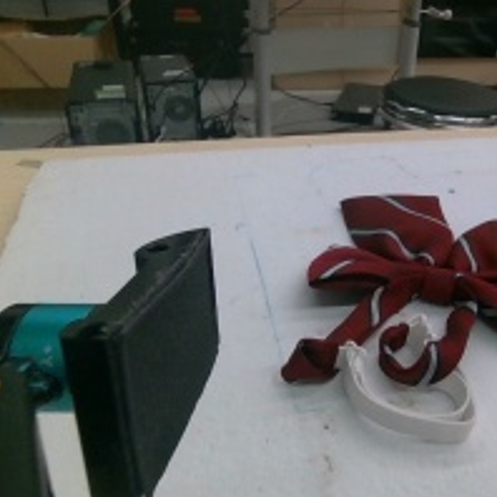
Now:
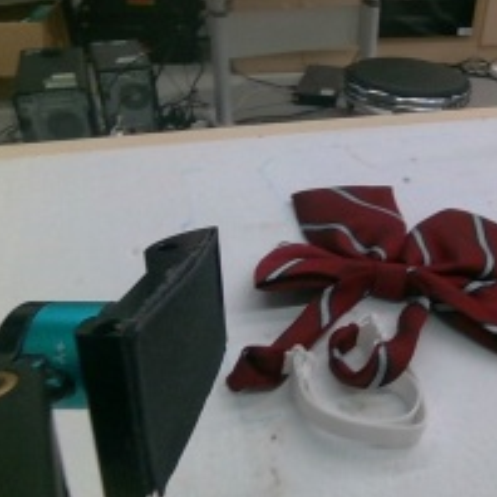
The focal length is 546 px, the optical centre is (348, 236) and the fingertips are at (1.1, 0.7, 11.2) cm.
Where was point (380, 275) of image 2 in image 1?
[428, 279]
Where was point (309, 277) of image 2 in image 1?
[361, 278]
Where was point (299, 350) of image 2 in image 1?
[352, 345]
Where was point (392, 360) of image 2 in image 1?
[442, 358]
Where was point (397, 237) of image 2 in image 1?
[445, 244]
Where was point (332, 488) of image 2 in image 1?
[383, 477]
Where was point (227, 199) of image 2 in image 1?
[278, 203]
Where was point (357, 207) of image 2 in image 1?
[404, 214]
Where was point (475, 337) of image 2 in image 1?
out of view
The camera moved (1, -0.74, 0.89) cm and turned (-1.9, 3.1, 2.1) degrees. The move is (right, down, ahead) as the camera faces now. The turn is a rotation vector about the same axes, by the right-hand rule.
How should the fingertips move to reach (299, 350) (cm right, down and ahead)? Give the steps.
Match in image 1: (352, 345)
Lens distortion: small
Without the rotation = (352, 345) rotated by (1.9, -3.1, -2.1) degrees = (326, 327)
Shift in x = 326 − 299 = 27 px
Pixels from centre = 326 − 348 = -22 px
Depth = (focal length × move right − pixels from centre × move ahead) ÷ shift = (546 × 1 − (-22) × 0.89) ÷ 27 = (546 − (-19.58)) ÷ 27 = 565.58 ÷ 27 = 20.9 cm
Right of the camera = (x − centre x) × depth ÷ focal length = (299 − 348) × 20.9 ÷ 546 = -1.9 cm
Down from the camera = (y − centre y) × depth ÷ focal length = (350 − 236) × 20.9 ÷ 546 = 4.4 cm
From the fingertips = (right, down, depth) − fingertips = (-1.9, 4.4, 20.9) − (1.1, 0.7, 11.2) = (-3.0, 3.7, 9.7) cm
Between the fingers? no
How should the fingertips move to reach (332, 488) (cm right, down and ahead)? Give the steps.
Match in image 1: (383, 477)
Lens distortion: small
Without the rotation = (383, 477) rotated by (1.9, -3.1, -2.1) degrees = (361, 454)
Shift in y = 454 − 488 = -34 px
Pixels from centre = 454 − 236 = 218 px
Depth = (focal length × move down − pixels from centre × move ahead) ÷ shift = (546 × (-0.74) − 218 × 0.89) ÷ (-34) = (-404.04 − 194.02) ÷ (-34) = -598.06 ÷ (-34) = 17.6 cm
Right of the camera = (x − centre x) × depth ÷ focal length = (332 − 348) × 17.6 ÷ 546 = -0.5 cm
Down from the camera = (y − centre y) × depth ÷ focal length = (488 − 236) × 17.6 ÷ 546 = 8.1 cm
From the fingertips = (right, down, depth) − fingertips = (-0.5, 8.1, 17.6) − (1.1, 0.7, 11.2) = (-1.6, 7.4, 6.4) cm
Between the fingers? no
